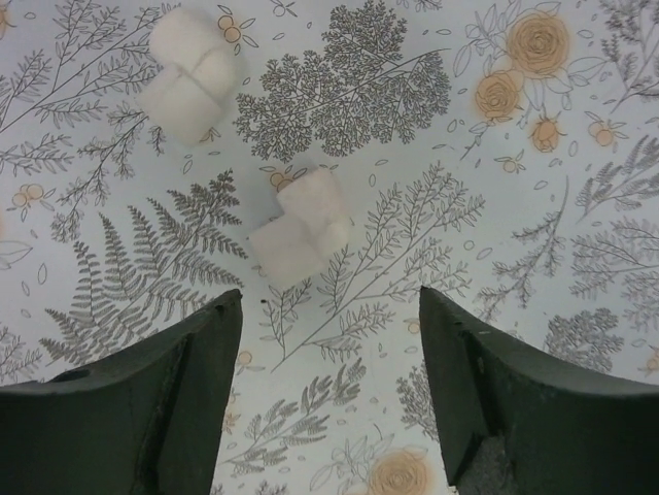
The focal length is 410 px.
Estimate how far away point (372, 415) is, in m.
0.26
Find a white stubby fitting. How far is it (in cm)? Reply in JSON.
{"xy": [175, 102], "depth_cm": 20.5}
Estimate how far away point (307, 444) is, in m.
0.26
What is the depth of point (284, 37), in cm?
24.0
